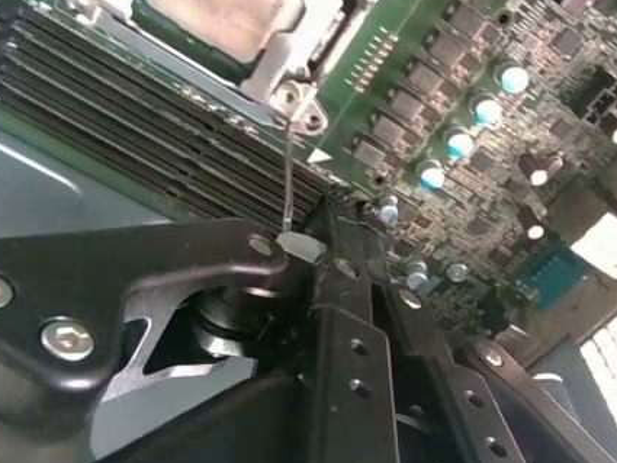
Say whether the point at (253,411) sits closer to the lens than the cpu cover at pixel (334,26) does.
Yes
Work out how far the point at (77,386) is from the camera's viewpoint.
Around 6.4 centimetres
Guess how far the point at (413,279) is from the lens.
Around 22.4 centimetres
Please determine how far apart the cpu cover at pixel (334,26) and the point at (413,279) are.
Around 9.8 centimetres
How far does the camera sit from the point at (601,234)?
Around 18.7 centimetres
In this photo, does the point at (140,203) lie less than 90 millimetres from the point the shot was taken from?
No
